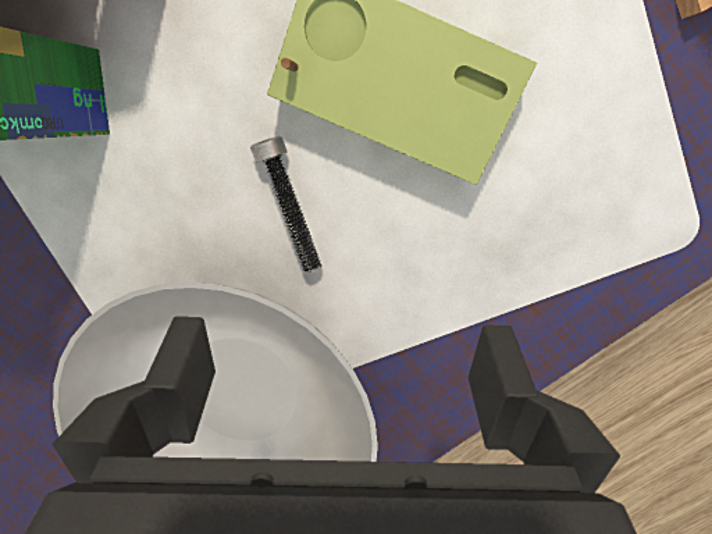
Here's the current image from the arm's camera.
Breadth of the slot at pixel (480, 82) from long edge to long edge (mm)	9
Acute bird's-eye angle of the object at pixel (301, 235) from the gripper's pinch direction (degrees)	70
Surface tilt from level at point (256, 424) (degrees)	0
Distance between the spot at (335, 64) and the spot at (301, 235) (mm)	93
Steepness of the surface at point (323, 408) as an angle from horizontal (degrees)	32
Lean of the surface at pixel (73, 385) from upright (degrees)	22
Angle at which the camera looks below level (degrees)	71
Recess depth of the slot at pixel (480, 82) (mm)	6
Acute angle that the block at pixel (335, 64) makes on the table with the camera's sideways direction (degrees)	22
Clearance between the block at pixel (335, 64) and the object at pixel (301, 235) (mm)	18
